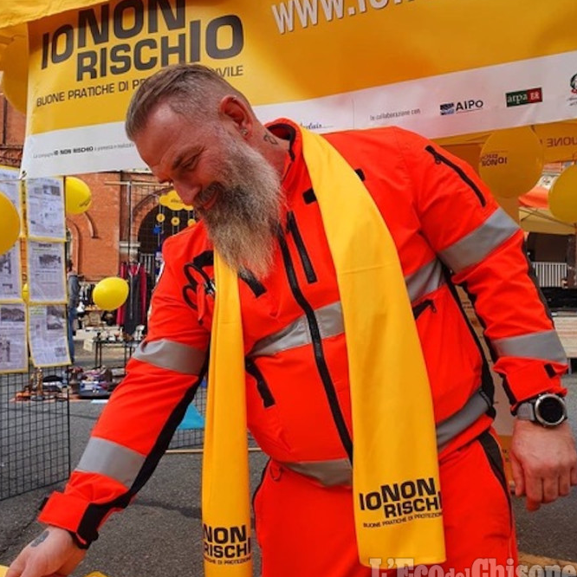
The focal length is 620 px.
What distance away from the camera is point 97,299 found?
27.5 feet

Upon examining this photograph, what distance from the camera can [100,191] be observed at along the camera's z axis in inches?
870

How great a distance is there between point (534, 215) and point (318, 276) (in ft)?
22.5

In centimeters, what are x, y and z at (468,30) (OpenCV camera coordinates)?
(65, -93, 222)

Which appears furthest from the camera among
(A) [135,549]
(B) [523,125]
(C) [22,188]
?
(C) [22,188]

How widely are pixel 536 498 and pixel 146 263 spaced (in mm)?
21313

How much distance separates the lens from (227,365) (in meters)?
1.55

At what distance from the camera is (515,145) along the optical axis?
3.65 metres

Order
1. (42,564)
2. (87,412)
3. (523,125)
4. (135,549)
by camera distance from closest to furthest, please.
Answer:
1. (42,564)
2. (523,125)
3. (135,549)
4. (87,412)

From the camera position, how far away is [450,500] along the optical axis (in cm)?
146

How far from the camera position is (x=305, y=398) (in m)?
1.48

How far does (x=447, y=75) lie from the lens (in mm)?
2302

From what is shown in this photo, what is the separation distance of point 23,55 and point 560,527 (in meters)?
4.22

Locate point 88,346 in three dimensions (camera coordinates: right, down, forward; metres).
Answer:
(-4.27, 1.25, 13.31)

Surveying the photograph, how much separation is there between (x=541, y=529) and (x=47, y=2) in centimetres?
398

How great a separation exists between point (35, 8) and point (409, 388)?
2.46 metres

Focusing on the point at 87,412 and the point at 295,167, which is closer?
the point at 295,167

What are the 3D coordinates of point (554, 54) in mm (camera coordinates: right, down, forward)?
(916, -806, 2111)

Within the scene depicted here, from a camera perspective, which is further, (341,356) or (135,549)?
(135,549)

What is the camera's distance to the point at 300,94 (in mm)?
2567

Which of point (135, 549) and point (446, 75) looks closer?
point (446, 75)

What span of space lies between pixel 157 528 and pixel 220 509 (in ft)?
8.82

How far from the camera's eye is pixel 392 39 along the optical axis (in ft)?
7.72
